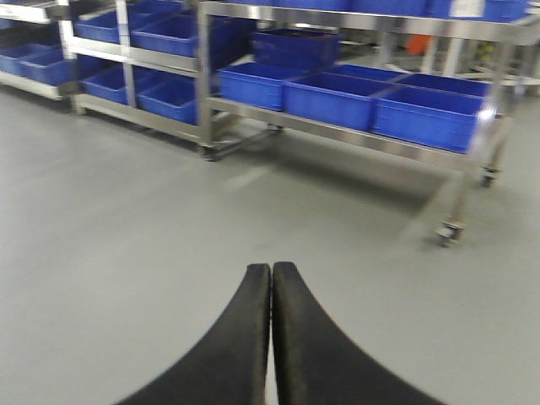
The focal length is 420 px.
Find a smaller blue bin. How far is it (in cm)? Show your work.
Position in the image: (418, 116)
Opposite edges: (376, 106), (475, 126)
Apparent span = √((475 - 376)² + (126 - 106)²) = 101 px
True span ≈ 40.8 cm
Depth = focal length × true span / apparent span = 420 × 40.8 / 101 = 169.7 cm
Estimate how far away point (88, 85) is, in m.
3.078
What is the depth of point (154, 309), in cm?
142.6
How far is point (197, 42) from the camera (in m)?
2.306
